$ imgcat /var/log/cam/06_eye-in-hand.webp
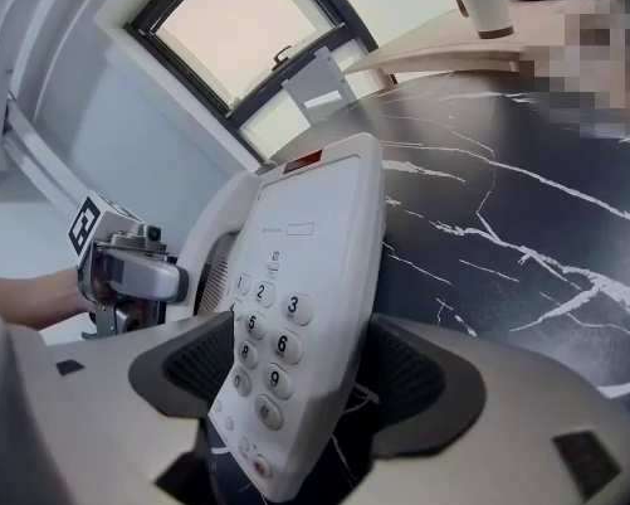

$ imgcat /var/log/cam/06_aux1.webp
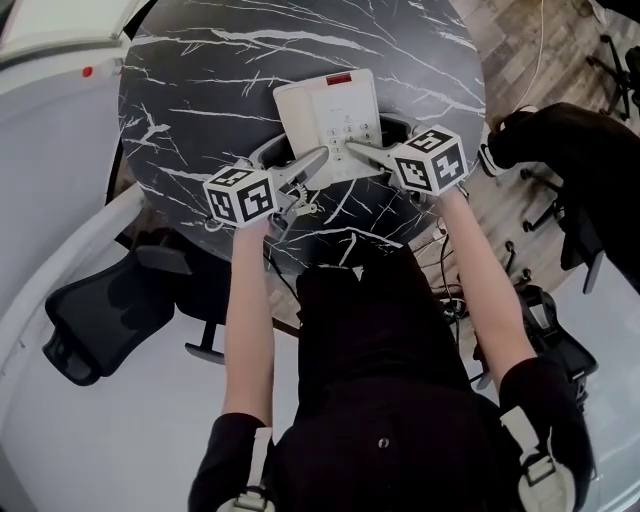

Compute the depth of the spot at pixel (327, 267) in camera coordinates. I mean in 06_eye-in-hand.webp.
~8.7 cm
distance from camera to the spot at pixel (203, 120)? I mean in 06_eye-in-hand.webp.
~64.9 cm
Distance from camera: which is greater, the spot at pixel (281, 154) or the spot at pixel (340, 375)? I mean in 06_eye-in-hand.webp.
the spot at pixel (281, 154)
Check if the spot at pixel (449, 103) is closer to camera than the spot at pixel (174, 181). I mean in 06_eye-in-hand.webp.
yes
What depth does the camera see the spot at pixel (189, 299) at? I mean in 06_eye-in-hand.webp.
~12.1 cm
